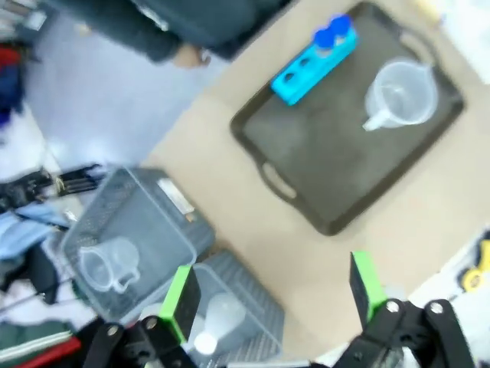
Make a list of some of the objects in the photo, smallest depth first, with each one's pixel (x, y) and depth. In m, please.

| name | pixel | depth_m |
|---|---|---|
| clear plastic beaker | [404, 91] | 0.429 |
| blue tube rack | [305, 71] | 0.432 |
| dark brown tray | [315, 153] | 0.497 |
| yellow black tool | [472, 278] | 0.518 |
| clear plastic beaker | [112, 263] | 0.518 |
| gray plastic basket | [259, 338] | 0.545 |
| gray plastic basket | [143, 208] | 0.598 |
| light blue cloth | [17, 234] | 1.290 |

